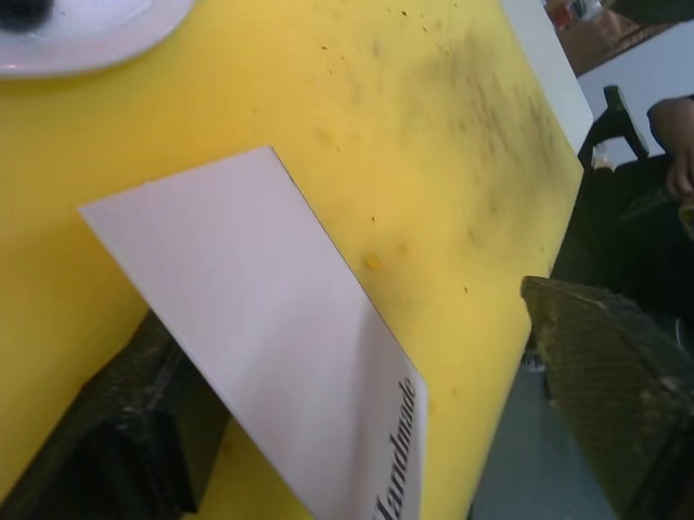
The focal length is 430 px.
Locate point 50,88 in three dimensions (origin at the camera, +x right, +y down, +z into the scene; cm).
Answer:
(-6.0, -3.5, 8.5)

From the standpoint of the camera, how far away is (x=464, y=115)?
0.22 m

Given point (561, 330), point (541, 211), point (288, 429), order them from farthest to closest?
point (541, 211)
point (561, 330)
point (288, 429)

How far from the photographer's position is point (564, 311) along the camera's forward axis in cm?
8.4

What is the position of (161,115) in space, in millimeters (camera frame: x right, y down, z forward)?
(-44, -34, 100)

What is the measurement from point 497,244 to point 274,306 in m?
0.15

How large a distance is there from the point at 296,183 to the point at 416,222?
5.7 cm

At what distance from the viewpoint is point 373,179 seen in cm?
15.1

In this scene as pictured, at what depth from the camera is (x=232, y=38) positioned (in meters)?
0.12

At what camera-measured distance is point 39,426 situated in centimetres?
7.0

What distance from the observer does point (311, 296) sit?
3.48 inches

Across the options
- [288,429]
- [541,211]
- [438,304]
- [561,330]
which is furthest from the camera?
[541,211]

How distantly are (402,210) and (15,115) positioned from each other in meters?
0.12

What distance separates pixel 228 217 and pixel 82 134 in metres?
0.04

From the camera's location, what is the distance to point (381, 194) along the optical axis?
0.498 feet

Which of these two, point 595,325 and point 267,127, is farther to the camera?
point 267,127

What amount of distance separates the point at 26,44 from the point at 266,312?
64 mm

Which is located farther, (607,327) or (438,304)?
(438,304)

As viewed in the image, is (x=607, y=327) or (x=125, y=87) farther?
(x=125, y=87)

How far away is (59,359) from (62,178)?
3.4 cm

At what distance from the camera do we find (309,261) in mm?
95

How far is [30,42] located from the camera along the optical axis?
7.4 centimetres

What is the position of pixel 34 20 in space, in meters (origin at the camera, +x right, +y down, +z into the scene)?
(-0.055, -0.042, 0.073)
